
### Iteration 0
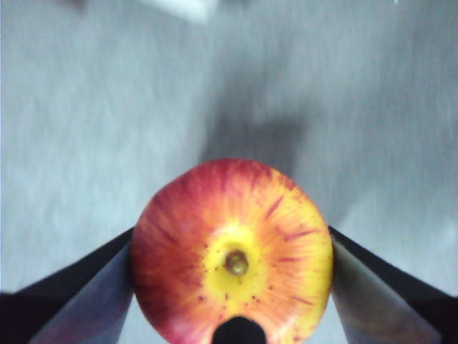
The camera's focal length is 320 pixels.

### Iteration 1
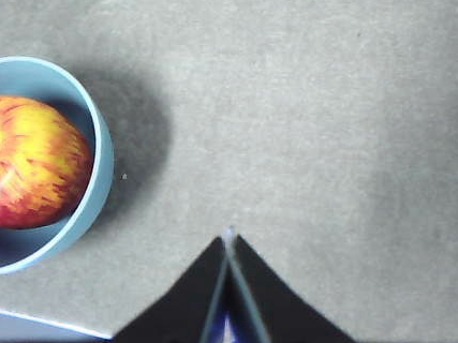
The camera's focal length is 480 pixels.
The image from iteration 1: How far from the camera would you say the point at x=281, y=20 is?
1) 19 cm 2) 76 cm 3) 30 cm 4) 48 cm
3) 30 cm
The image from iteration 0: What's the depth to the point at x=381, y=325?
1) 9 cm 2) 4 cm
1) 9 cm
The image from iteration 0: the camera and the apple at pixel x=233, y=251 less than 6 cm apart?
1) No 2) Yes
1) No
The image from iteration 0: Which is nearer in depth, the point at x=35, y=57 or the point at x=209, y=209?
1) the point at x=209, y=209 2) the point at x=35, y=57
1) the point at x=209, y=209
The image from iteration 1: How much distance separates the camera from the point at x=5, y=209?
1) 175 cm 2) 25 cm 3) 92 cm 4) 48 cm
2) 25 cm
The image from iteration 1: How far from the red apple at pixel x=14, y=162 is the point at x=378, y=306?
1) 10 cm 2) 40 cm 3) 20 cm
3) 20 cm
